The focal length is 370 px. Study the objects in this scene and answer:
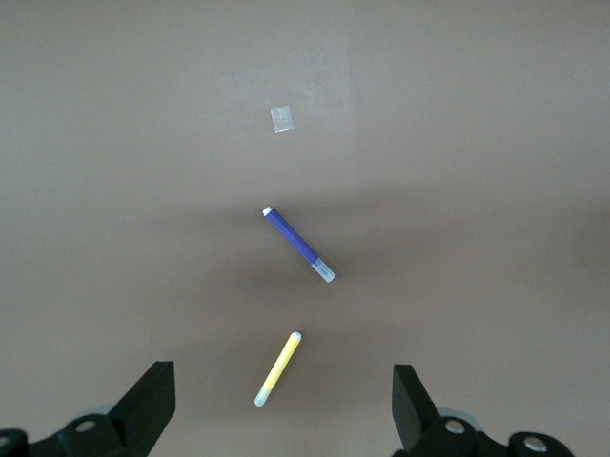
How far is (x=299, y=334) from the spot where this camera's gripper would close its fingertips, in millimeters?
380

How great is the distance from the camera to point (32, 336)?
0.534 m

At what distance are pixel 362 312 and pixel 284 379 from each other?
0.159m

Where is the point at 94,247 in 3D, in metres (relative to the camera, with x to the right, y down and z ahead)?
(-0.292, 0.020, 0.503)

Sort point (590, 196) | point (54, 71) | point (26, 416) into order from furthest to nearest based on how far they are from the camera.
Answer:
point (26, 416) > point (590, 196) > point (54, 71)

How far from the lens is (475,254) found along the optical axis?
0.513m

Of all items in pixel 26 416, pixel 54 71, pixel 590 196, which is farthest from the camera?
pixel 26 416

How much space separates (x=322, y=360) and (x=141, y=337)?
268 mm

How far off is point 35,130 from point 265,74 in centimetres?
30.0

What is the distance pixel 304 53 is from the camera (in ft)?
1.462

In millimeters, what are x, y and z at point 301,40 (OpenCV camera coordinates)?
(-8, -231, 442)

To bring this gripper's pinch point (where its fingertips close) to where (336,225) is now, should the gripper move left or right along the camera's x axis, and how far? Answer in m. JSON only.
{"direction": "right", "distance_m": 0.049}

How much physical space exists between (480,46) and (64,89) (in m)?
0.514

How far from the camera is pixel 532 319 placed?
539mm

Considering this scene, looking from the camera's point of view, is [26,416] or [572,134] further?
[26,416]

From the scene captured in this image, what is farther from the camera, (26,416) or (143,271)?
(26,416)

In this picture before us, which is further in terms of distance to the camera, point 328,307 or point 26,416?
point 26,416

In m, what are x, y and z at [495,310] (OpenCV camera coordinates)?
(0.272, 0.114, 0.535)

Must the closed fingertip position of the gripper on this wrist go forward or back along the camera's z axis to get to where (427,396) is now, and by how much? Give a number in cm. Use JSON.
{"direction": "back", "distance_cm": 4.3}

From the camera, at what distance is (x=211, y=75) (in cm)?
45.0

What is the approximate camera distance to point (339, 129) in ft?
1.537

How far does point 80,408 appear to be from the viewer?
0.566 metres

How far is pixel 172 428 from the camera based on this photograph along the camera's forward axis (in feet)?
1.894

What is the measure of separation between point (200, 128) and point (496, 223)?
412 millimetres

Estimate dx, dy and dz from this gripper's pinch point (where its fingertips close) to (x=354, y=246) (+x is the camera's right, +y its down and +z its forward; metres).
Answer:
(0.073, -0.044, 0.343)

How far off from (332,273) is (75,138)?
37.7 centimetres

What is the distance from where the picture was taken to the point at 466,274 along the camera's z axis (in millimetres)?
520
